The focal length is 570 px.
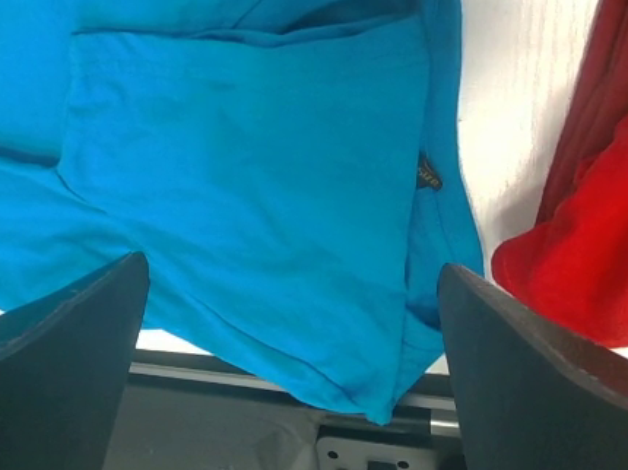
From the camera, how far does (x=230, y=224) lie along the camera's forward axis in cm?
27.6

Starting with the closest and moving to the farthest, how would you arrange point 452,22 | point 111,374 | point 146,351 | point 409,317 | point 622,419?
point 622,419 < point 111,374 < point 452,22 < point 409,317 < point 146,351

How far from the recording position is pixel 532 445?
0.302 feet

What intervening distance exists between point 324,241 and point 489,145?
8.4cm

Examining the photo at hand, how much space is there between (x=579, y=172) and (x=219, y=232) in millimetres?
160

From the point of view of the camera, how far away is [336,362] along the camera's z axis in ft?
0.976

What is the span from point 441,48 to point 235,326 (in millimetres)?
172

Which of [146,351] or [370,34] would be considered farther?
[146,351]

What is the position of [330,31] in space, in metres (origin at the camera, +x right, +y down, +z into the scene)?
(0.006, -0.076, 0.211)

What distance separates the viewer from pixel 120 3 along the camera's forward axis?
0.235m

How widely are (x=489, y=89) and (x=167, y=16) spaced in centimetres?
13.7

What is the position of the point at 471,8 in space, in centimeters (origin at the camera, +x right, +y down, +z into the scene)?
(6.0, -8.6, 21.5)

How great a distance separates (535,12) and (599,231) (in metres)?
0.084

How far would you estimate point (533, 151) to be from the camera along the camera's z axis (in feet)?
0.782

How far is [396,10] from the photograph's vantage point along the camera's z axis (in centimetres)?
21.1

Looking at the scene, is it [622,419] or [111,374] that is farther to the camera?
[111,374]

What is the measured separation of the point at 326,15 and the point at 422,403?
0.703 ft

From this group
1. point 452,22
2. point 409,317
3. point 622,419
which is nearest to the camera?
point 622,419

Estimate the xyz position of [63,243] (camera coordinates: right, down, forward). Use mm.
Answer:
(-137, 4, 305)

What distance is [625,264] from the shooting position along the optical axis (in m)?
0.208

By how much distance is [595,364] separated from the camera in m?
0.089

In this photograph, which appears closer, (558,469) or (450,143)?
(558,469)

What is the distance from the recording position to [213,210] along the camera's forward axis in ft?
0.899
